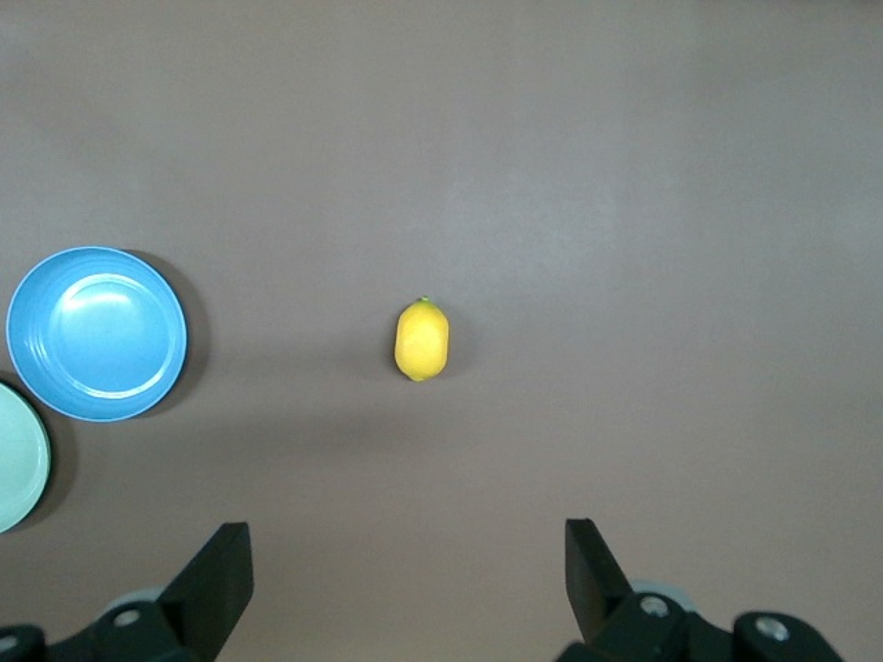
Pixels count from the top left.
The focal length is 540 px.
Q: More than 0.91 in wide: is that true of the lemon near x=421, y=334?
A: yes
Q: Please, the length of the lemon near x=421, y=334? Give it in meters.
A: It's about 0.090 m long.
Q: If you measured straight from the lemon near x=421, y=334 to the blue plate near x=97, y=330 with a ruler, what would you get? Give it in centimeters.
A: Roughly 37.6 cm.
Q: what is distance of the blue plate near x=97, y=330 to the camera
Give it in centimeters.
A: Close to 60.8 cm.
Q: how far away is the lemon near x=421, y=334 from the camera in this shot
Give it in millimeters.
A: Roughly 568 mm.
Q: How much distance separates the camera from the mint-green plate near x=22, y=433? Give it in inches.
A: The depth is 24.0 in.
